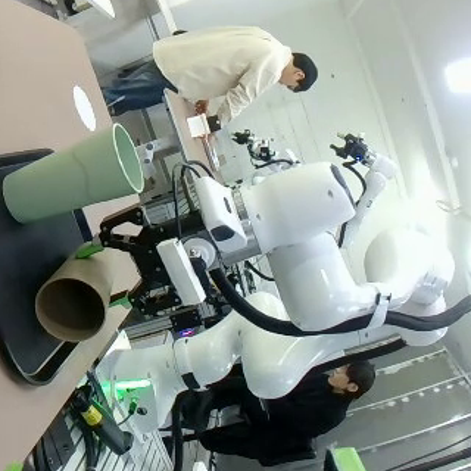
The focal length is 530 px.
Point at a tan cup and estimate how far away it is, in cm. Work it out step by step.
Position in the image: (71, 302)
Opposite edges: (74, 258), (74, 340)
Size in pixels = 340 − 258 = 82 px
True size ≈ 10.5 cm
Depth = focal length × true size ÷ size in pixels = 530 × 10.5 ÷ 82 = 67.9 cm
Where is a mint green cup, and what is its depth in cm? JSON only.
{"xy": [97, 170], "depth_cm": 58.4}
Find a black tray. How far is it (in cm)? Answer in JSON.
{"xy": [9, 258], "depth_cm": 60.8}
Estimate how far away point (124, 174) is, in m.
0.583
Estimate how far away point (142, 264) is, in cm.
65.5
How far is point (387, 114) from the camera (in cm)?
460.8
